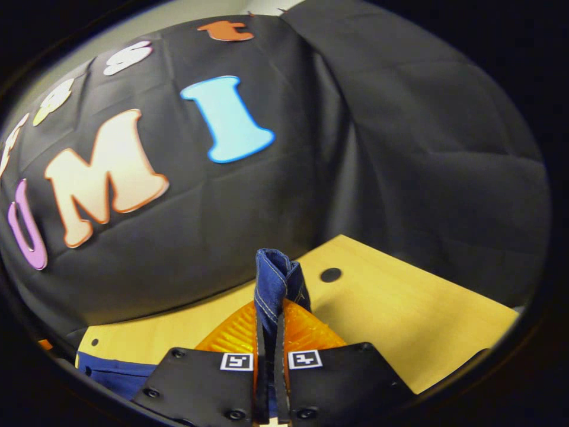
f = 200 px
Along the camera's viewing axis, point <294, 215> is 21.0 in out.
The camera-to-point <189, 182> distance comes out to 15.9 in.
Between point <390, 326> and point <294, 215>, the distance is 15.8 in.
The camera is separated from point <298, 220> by 21.4 in.
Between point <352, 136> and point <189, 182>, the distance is 23.5 in.
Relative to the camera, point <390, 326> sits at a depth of 8.4 in.
